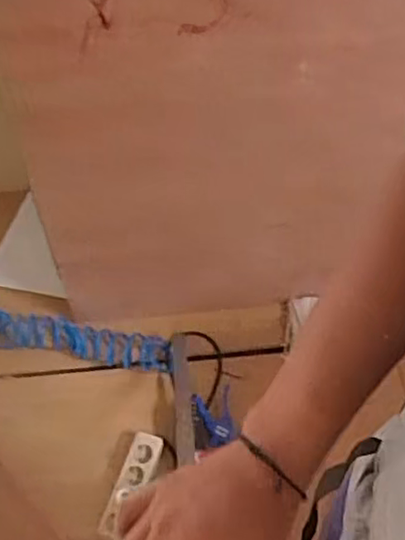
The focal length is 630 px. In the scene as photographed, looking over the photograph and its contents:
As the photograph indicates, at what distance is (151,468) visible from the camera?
4.304 feet

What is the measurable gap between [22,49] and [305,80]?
428 millimetres

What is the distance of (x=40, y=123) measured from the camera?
102.2 centimetres

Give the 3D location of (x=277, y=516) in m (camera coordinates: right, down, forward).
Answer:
(0.045, 0.145, 0.388)

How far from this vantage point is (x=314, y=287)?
1469mm

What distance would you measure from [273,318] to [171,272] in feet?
1.04

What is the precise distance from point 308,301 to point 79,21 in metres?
0.87

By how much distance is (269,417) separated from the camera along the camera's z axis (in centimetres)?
40.7

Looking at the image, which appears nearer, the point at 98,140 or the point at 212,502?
the point at 212,502

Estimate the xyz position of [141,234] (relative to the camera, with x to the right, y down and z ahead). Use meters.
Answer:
(-0.122, -0.072, 1.269)

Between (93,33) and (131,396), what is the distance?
2.681 feet

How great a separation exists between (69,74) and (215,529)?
735 mm

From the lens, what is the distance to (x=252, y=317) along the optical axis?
1.55 metres

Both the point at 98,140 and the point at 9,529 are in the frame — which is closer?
the point at 98,140

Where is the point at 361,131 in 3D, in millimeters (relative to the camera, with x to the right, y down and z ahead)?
(281, -245, 1078)

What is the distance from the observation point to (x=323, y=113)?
3.392 ft

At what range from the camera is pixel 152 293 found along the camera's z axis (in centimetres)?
144.2

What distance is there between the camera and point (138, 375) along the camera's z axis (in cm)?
144.9

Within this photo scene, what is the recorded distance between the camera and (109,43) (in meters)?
0.90

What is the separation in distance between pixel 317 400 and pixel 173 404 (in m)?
1.02

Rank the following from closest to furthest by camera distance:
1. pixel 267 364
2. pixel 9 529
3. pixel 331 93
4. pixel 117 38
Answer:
pixel 117 38 → pixel 331 93 → pixel 9 529 → pixel 267 364

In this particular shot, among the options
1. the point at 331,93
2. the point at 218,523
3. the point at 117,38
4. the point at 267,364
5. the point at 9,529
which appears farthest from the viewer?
the point at 267,364

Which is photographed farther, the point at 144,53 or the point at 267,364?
the point at 267,364
